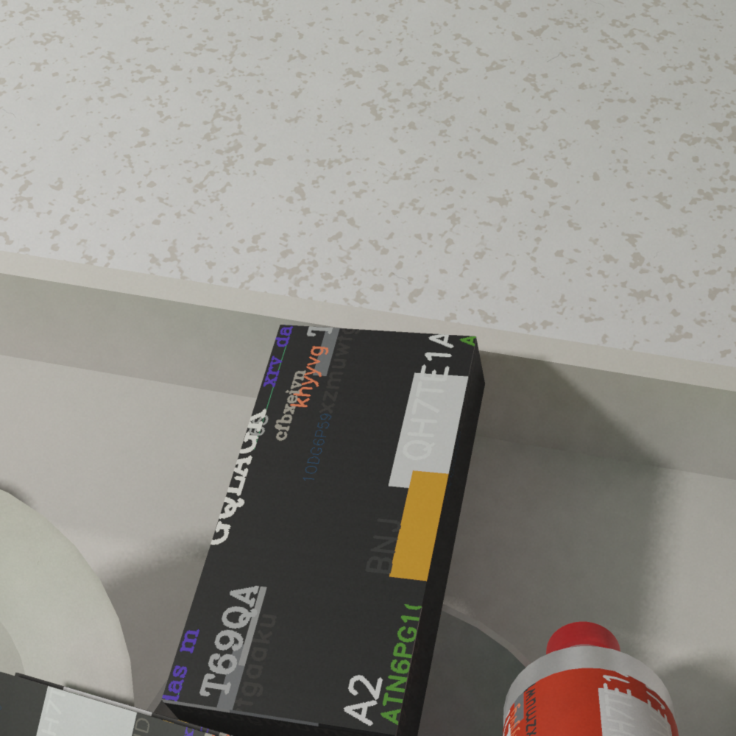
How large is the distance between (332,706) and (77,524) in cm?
20.4

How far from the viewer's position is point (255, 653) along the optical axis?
45.7 centimetres

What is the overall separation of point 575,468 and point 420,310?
0.422 feet

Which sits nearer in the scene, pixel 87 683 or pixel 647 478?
pixel 87 683

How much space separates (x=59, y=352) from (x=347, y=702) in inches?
11.19

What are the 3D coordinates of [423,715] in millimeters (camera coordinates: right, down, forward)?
(24, 151, 523)

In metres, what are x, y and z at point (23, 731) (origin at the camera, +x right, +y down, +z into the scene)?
(-0.125, 0.132, 0.437)

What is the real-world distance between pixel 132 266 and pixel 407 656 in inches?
13.08

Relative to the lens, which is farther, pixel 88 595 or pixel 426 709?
pixel 426 709

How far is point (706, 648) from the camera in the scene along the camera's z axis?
0.55 metres

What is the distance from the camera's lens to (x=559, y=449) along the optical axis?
61.4 centimetres

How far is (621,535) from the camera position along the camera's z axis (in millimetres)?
585

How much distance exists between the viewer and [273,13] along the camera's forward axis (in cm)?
82.7

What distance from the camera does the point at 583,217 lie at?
71.3 centimetres

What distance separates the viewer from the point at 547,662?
44.3cm

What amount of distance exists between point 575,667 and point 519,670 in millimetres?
69

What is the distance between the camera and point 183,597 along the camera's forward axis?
1.862 ft

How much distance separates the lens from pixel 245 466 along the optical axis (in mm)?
508

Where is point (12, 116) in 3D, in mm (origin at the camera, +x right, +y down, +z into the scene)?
(-226, -160, 768)

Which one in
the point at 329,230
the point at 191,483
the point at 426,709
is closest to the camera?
the point at 426,709

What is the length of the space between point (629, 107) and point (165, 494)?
0.39m

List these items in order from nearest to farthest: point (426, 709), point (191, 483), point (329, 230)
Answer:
1. point (426, 709)
2. point (191, 483)
3. point (329, 230)

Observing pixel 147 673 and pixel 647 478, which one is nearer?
pixel 147 673
